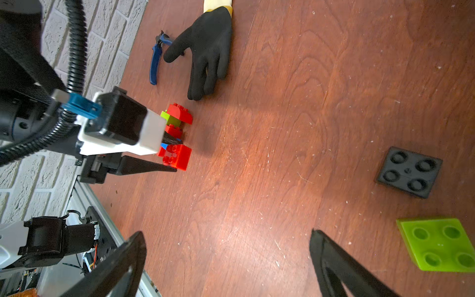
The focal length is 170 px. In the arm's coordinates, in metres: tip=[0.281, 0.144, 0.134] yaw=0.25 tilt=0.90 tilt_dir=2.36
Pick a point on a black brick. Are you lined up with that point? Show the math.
Black brick: at (408, 172)
Spot straight below the gripper: (287, 218)
Gap right in the image ~ 0.107 m
Gap up in the image ~ 0.043 m
Image right, in the arm's axes = (cos(yaw), sin(yaw)) = (cos(0.25), sin(0.25)) = (0.969, 0.247)
Image up, in the arm's axes = (-sin(yaw), cos(yaw)) = (-0.247, 0.969)
Move = gap right * image right + gap up * image up = 0.107 * (0.969, 0.247) + 0.043 * (-0.247, 0.969) = (0.093, 0.068) m
New position = tip + move = (0.281, 0.144) + (0.093, 0.068) = (0.374, 0.212) m
Distance to move = sqrt(0.093**2 + 0.068**2) = 0.115 m
Lined up (within 0.02 m)? 0.115 >= 0.02, so no
